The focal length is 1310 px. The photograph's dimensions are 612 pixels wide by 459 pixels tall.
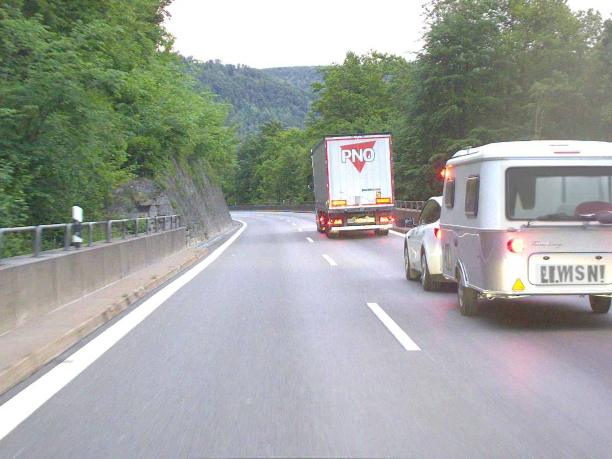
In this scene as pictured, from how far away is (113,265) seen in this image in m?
22.1

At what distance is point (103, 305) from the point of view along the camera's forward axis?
1805 cm

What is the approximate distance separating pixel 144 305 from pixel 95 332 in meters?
4.66

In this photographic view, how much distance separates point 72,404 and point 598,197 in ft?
22.6

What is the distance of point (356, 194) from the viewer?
1927 inches

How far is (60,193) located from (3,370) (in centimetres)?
2397

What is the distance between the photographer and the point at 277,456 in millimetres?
7902

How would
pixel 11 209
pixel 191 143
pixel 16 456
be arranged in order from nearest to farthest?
pixel 16 456 < pixel 11 209 < pixel 191 143

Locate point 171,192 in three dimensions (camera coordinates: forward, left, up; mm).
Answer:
(48826, 5016, 1362)

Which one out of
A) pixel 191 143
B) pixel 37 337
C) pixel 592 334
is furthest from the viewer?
pixel 191 143

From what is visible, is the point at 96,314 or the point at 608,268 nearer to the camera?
the point at 608,268

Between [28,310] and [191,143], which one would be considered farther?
[191,143]

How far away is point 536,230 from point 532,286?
2.00ft

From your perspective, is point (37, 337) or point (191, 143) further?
point (191, 143)

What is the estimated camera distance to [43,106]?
1345 inches

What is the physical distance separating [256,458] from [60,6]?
38837 mm

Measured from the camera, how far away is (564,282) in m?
14.3

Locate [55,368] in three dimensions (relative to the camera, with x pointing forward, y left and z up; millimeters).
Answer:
(12237, 2345, -1287)

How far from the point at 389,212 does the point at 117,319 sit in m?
32.8

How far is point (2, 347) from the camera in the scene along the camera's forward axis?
12.9 meters

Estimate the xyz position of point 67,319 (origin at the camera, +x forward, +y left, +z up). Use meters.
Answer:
(15.94, 2.91, -1.09)

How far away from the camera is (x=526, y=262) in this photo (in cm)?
1432

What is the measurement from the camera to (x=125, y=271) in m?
23.7
